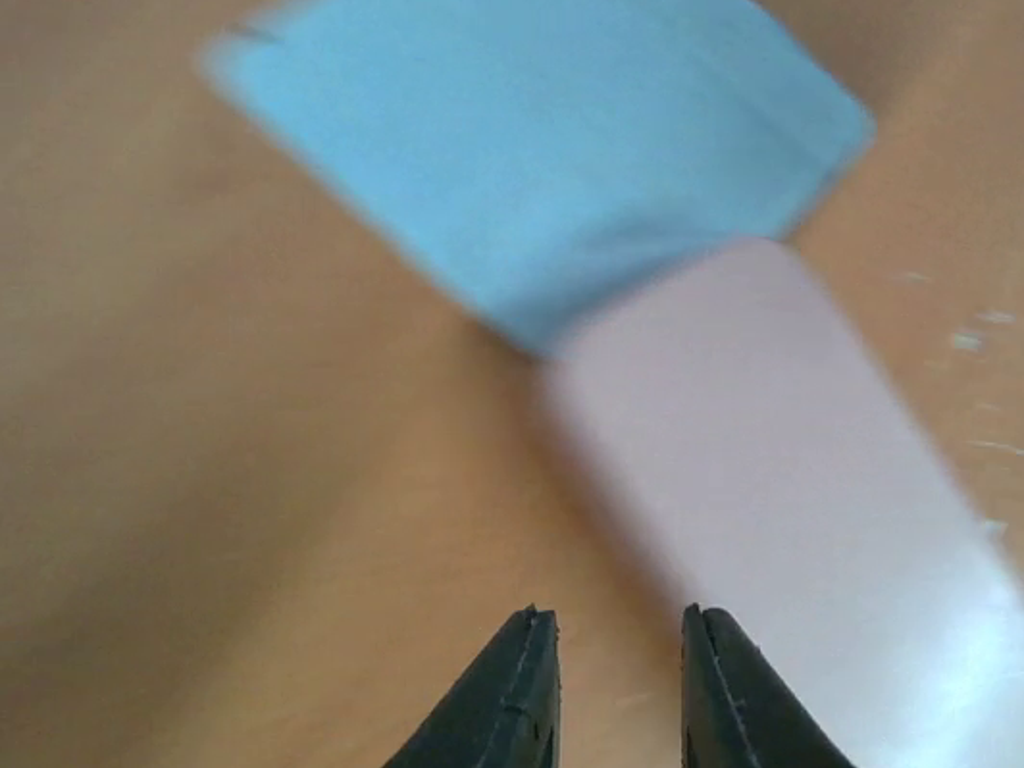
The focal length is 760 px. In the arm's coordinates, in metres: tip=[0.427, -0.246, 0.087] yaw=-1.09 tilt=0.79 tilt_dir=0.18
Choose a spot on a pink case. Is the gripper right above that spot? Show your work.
Pink case: pixel (763, 470)
Going straight down, the gripper lands at: (518, 644)
Error right in the picture ≈ 0.047 m
Error up in the picture ≈ 0.035 m
Picture right, in the arm's axes = (cos(yaw), sin(yaw)) = (cos(-1.09), sin(-1.09)) = (0.462, -0.887)
Picture up, in the arm's axes = (-sin(yaw), cos(yaw)) = (0.887, 0.462)
Move = error right × picture right + error up × picture up = 0.047 × (0.462, -0.887) + 0.035 × (0.887, 0.462) = (0.053, -0.026) m
New position = tip + move = (0.427, -0.246) + (0.053, -0.026) = (0.480, -0.272) m
Distance to move = √(0.053² + (-0.026)²) = 0.059 m
Lined up (within 0.02 m)? 0.059 ≥ 0.02, so no
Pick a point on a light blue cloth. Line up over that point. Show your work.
Light blue cloth: pixel (559, 110)
Going straight down, the gripper lands at: (518, 644)
Error right in the picture ≈ 0.005 m
Error up in the picture ≈ 0.139 m
Picture right, in the arm's axes = (cos(yaw), sin(yaw)) = (cos(-1.09), sin(-1.09)) = (0.462, -0.887)
Picture up, in the arm's axes = (-sin(yaw), cos(yaw)) = (0.887, 0.462)
Move = error right × picture right + error up × picture up = 0.005 × (0.462, -0.887) + 0.139 × (0.887, 0.462) = (0.126, 0.060) m
New position = tip + move = (0.427, -0.246) + (0.126, 0.060) = (0.553, -0.186) m
Distance to move = √(0.126² + 0.060²) = 0.140 m
Already lined up (within 0.02 m)? 0.140 ≥ 0.02, so no
